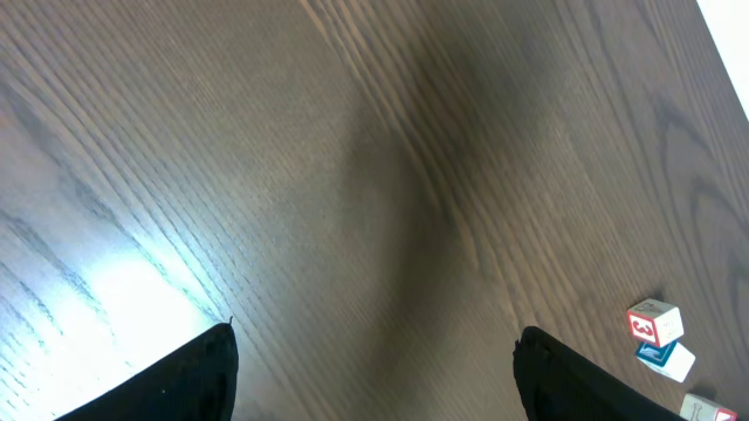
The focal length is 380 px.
From the fingertips, how far forward (along the gripper axis) is the blue-faced cube near (666, 358)?
Answer:
0.19 metres
How far do the fingertips need to slide left or right to match up with the red-faced cube near (653, 324)?
Answer:
right by 0.26 metres
Is the blue-faced cube near (666, 358) left or right of the gripper, and by how much?
Answer:
right by 0.27 metres
I need the approach-axis distance from the fingertips to the red-faced cube near (653, 324).
Answer:
0.20 metres
As viewed from the wrist camera, by how much is the blue-faced cube near (666, 358) above or below the gripper's line?
Answer:
down by 0.21 metres
